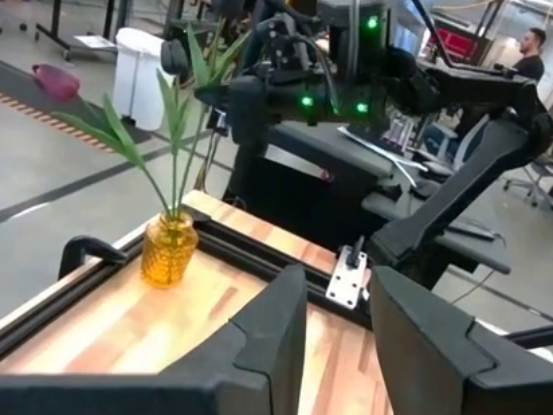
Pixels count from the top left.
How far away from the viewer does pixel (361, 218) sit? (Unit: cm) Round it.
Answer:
100 cm
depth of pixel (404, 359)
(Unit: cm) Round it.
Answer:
8 cm
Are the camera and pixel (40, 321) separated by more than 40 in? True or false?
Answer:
false
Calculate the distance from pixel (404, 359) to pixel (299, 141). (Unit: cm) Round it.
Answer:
90 cm
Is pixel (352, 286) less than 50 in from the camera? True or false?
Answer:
true
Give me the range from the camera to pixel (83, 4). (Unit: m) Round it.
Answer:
5.12 m
